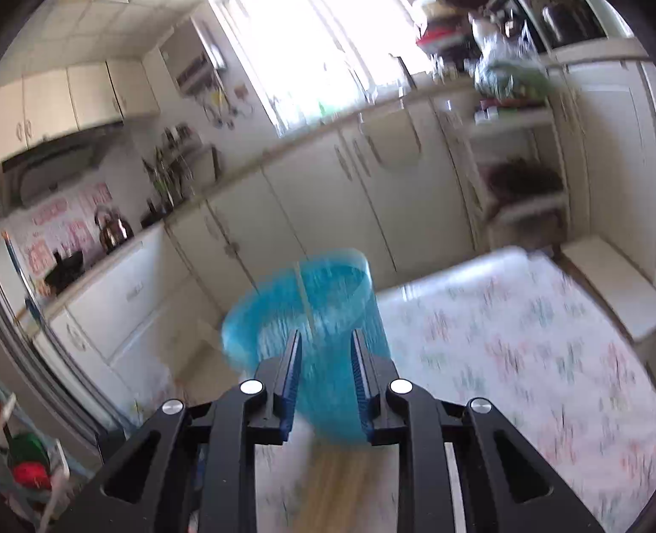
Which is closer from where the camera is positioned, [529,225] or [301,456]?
[301,456]

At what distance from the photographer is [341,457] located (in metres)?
0.213

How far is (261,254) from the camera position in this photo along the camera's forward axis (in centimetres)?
126.7

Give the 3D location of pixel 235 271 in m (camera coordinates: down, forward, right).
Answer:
(0.025, 1.360, -0.501)

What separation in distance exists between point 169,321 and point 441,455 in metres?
1.467

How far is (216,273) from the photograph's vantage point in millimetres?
1396

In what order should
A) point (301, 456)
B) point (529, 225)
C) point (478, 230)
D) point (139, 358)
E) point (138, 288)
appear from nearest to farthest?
1. point (301, 456)
2. point (529, 225)
3. point (478, 230)
4. point (139, 358)
5. point (138, 288)

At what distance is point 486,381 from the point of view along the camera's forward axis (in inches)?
8.46

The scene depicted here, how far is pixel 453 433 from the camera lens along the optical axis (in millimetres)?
59

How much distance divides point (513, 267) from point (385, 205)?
2.373ft

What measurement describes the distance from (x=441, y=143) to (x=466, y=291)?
0.720 m

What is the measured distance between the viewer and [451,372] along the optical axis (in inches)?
9.78

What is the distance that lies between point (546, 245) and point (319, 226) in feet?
3.037

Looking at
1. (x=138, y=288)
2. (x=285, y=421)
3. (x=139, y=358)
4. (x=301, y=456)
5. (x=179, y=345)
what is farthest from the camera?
(x=179, y=345)

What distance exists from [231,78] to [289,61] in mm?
383

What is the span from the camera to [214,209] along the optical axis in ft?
3.902

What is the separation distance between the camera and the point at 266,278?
4.383 ft

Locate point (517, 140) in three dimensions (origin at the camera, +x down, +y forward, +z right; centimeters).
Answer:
(-46.9, 68.8, 69.5)

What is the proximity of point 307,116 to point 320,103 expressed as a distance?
0.114 meters

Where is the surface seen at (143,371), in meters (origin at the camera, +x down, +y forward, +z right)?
(0.424, 0.814, -0.760)

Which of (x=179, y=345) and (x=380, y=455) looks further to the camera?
(x=179, y=345)

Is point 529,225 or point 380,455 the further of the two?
point 529,225

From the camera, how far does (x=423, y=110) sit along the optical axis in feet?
2.549
